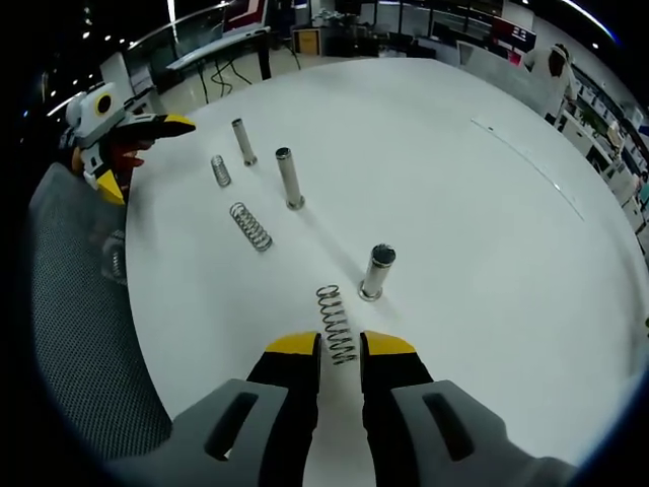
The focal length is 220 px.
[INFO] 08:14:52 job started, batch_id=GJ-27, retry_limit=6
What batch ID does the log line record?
GJ-27
Does the white table @ (487,233) fall at a range of less than 10 inches from the camera?
Yes.
Which one's further back, the point at (286,101) or the point at (466,247)?
point at (286,101)
How much distance separates the camera from the point at (225,165)? Report lengths in inches. Roughly is fine. Just the number.
9
What's the z-distance of the point at (220,230) from the camera? Report lengths in inches. Roughly is fine. Just the number.
7
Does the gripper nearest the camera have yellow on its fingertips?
Yes, it does.
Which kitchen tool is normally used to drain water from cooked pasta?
A colander
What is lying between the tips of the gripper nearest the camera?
A metal coil spring is between the gripper's tips.
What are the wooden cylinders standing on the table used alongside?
The cylinders are shiny metal, not wooden.
